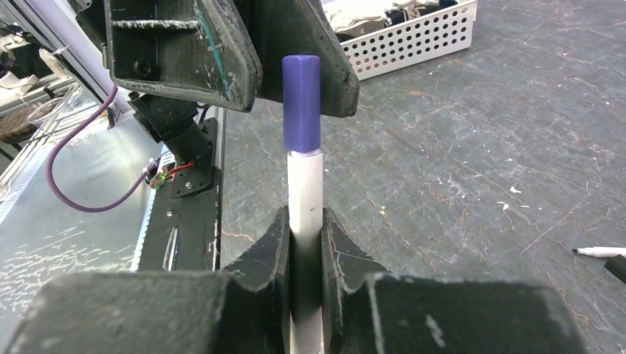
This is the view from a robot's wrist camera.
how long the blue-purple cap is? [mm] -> 30
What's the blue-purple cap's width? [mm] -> 12
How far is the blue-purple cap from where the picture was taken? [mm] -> 95
